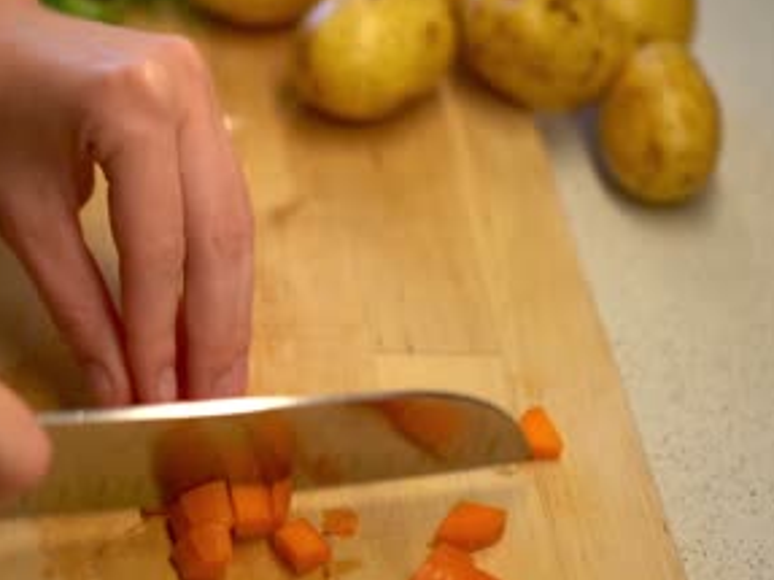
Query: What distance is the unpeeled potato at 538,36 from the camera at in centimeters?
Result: About 67.9 centimetres
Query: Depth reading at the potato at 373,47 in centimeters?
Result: About 66.6 centimetres
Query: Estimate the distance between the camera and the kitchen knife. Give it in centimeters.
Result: About 55.0 centimetres
